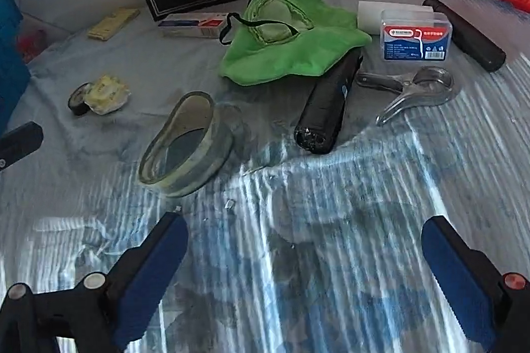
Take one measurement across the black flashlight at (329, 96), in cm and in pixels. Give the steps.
True span: about 3.6 cm
Edge pixels: (312, 89), (346, 104)
Apparent span = sqrt((346 - 312)^2 + (104 - 89)^2) = 37 px
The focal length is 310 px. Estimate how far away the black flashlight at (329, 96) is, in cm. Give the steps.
Distance from the camera = focal length * true span / apparent span = 310 * 3.6 / 37 = 30.2 cm
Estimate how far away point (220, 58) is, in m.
0.41
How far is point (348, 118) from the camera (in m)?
0.32
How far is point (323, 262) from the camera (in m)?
0.23
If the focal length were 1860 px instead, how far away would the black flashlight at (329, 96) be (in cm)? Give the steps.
Distance from the camera = focal length * true span / apparent span = 1860 * 3.6 / 37 = 181.0 cm
